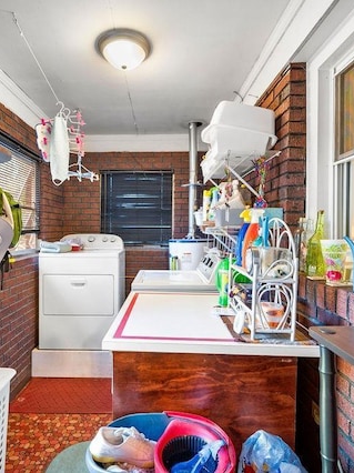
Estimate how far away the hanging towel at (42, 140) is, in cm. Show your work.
Endpoints: (46, 118), (43, 160)
Physical size ≈ 26.5 cm
Size in the image = sqrt((46 - 43)^2 + (160 - 118)^2) = 42 px
Focal length ≈ 330 px
Depth = focal length * physical size / size in the image = 330 * 26.5 / 42 = 208.2 cm
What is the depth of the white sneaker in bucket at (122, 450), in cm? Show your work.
Endpoints: (89, 443), (154, 450)
Physical size ≈ 22.4 cm
Size in the image = sqrt((154 - 89)^2 + (450 - 443)^2) = 65 px
Depth = focal length * physical size / size in the image = 330 * 22.4 / 65 = 113.7 cm
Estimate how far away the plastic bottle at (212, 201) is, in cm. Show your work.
Endpoints: (211, 187), (213, 220)
Physical size ≈ 22.5 cm
Size in the image = sqrt((213 - 211)^2 + (220 - 187)^2) = 33 px
Depth = focal length * physical size / size in the image = 330 * 22.5 / 33 = 225.0 cm
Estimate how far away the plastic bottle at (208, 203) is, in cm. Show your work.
Endpoints: (208, 189), (206, 220)
Physical size ≈ 24.2 cm
Size in the image = sqrt((208 - 206)^2 + (220 - 189)^2) = 31 px
Depth = focal length * physical size / size in the image = 330 * 24.2 / 31 = 257.6 cm
